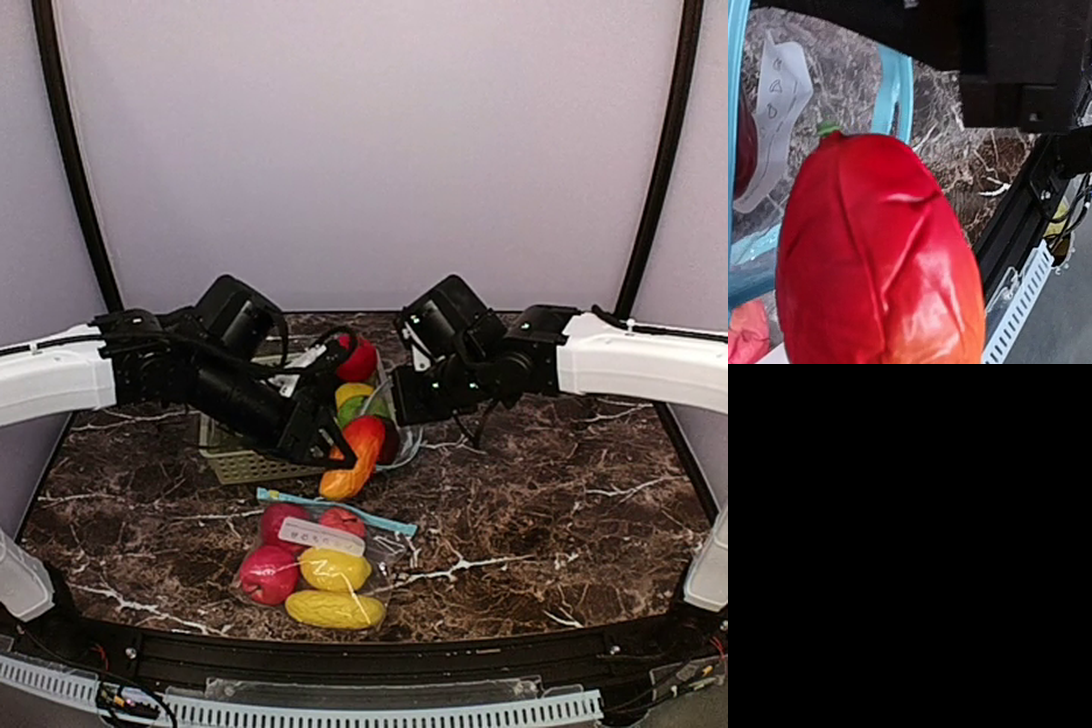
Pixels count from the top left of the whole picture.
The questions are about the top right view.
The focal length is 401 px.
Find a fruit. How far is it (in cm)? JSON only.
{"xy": [882, 319], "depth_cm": 6.7}
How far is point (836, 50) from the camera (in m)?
0.328
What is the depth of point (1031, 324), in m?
0.451
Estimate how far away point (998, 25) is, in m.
0.071
